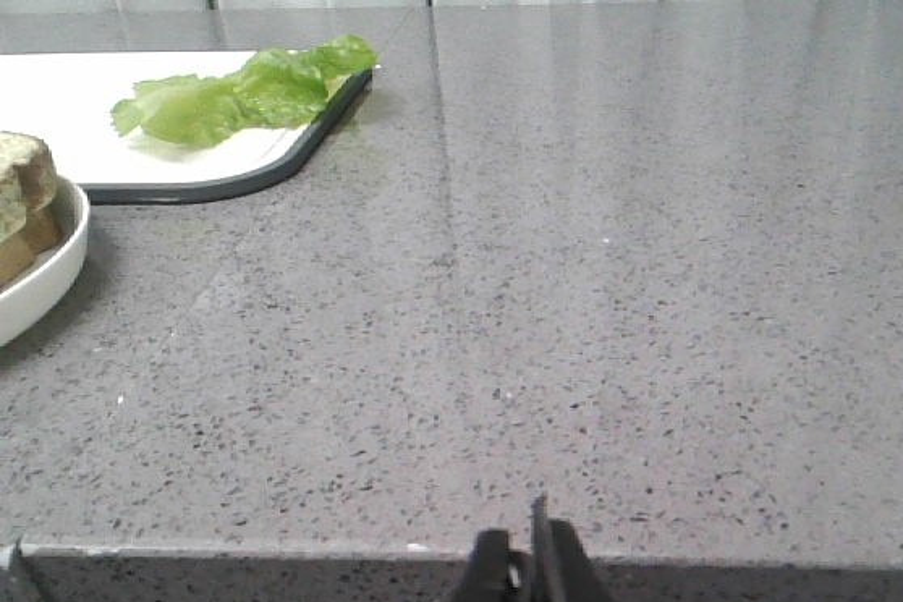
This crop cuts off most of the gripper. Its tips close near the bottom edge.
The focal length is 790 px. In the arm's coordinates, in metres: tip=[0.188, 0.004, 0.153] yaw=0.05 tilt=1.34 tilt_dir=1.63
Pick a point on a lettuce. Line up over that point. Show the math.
Lettuce: at (282, 88)
Spot straight below the gripper: below the image
Gap right in the image ≈ -0.127 m
Gap up in the image ≈ 0.361 m
Image right, in the arm's axes = (cos(yaw), sin(yaw)) = (cos(0.05), sin(0.05)) = (0.999, 0.050)
Image up, in the arm's axes = (-sin(yaw), cos(yaw)) = (-0.050, 0.999)
Move = gap right × image right + gap up × image up = -0.127 × (0.999, 0.050) + 0.361 × (-0.050, 0.999) = (-0.145, 0.354) m
Target = tip + move = (0.188, 0.004) + (-0.145, 0.354) = (0.043, 0.358) m
Length of the move = √((-0.145)² + 0.354²) = 0.383 m
Lined up before the move (within 0.02 m)? 0.383 ≥ 0.02, so no
